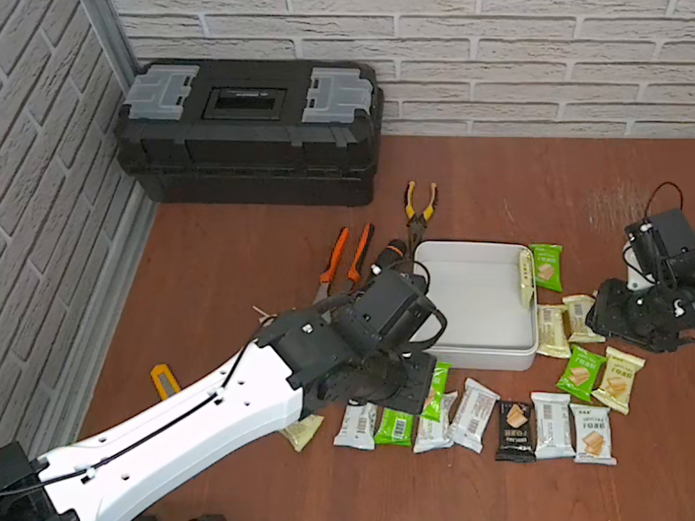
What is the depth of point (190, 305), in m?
1.015
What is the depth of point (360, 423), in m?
0.871
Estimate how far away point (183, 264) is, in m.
1.056
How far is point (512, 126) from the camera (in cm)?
125.0
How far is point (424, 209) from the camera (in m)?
1.116
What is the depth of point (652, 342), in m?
0.736
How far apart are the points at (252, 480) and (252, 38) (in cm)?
69.0
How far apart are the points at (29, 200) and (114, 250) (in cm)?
25.6
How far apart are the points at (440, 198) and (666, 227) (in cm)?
51.6
